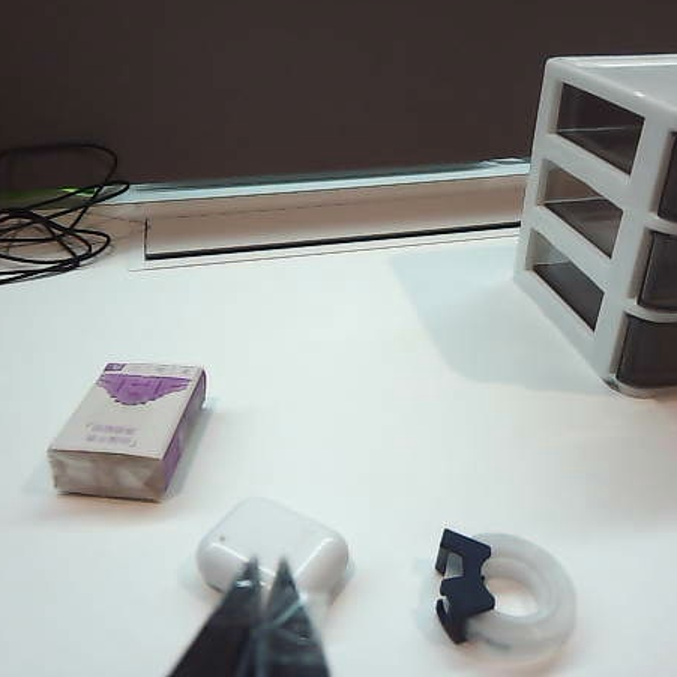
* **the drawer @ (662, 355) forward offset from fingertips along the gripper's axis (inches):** 10.2
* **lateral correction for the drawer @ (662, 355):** right
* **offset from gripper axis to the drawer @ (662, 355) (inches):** right 7.4 and down 4.8
